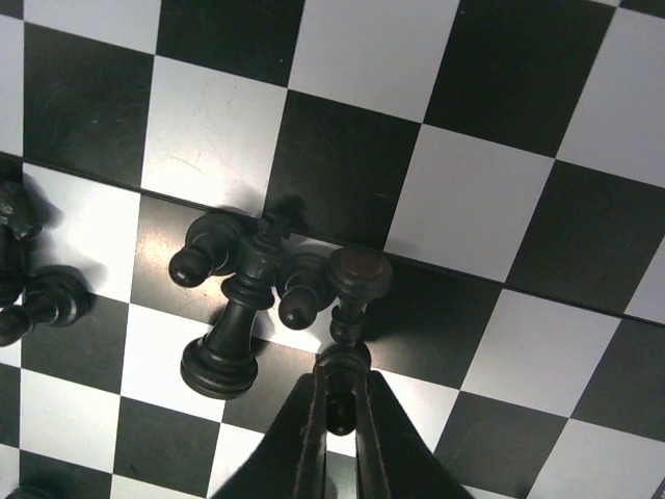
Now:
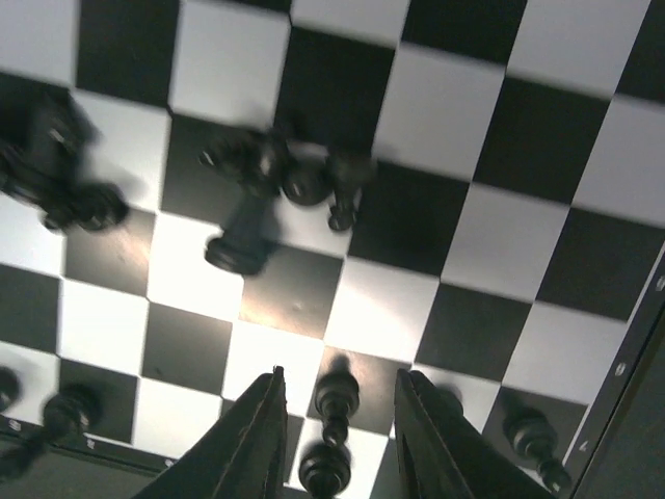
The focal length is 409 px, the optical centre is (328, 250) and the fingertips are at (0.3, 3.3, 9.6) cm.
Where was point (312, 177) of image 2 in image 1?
[309, 294]
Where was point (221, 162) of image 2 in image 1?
[198, 275]
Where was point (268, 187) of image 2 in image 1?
[257, 297]
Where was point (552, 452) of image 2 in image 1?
out of view
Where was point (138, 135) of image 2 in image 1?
[103, 215]
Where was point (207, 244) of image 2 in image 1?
[183, 356]
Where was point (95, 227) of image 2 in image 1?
[54, 318]
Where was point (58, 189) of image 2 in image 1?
[10, 281]
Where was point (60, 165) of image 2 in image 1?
[11, 252]
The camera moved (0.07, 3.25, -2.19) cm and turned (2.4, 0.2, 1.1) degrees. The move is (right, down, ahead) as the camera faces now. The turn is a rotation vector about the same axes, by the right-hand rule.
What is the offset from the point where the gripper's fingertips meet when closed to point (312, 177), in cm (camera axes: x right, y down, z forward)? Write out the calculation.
In image 1: (309, 294)
Lens distortion: small
With the camera's turn undone = (309, 294) rotated by (-2.4, -0.2, -1.1) degrees = (308, 312)
Disparity in y = 312 - 177 = 135 px
Pixels from centre = 312 - 250 = 62 px
Depth = (focal length × move down - pixels from centre × move ahead) / disparity = (409 × 3.25 - 62 × (-2.19)) / 135 = (1329.25 - (-135.78)) / 135 = 1465.03 / 135 = 10.9 cm
Right of the camera = (x - centre x) × depth / focal length = (312 - 328) × 10.9 / 409 = -0.4 cm
Down from the camera = (y - centre y) × depth / focal length = (177 - 250) × 10.9 / 409 = -1.9 cm
From the fingertips = (right, down, depth) - fingertips = (-0.4, -1.9, 10.9) - (0.3, 3.3, 9.6) = (-0.7, -5.2, 1.3) cm
If I closed now, would that point be between the fingertips? no
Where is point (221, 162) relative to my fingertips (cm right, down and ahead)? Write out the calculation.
In image 1: (198, 275)
Lens distortion: small
With the camera's turn undone = (198, 275) rotated by (-2.4, -0.2, -1.1) degrees = (197, 295)
Disparity in y = 295 - 162 = 133 px
Pixels from centre = 295 - 250 = 45 px
Depth = (focal length × move down - pixels from centre × move ahead) / disparity = (409 × 3.25 - 45 × (-2.19)) / 133 = (1329.25 - (-98.55)) / 133 = 1427.8 / 133 = 10.7 cm
Right of the camera = (x - centre x) × depth / focal length = (221 - 328) × 10.7 / 409 = -2.8 cm
Down from the camera = (y - centre y) × depth / focal length = (162 - 250) × 10.7 / 409 = -2.3 cm
From the fingertips = (right, down, depth) - fingertips = (-2.8, -2.3, 10.7) - (0.3, 3.3, 9.6) = (-3.1, -5.6, 1.1) cm
If I closed now, would that point be between the fingertips? no
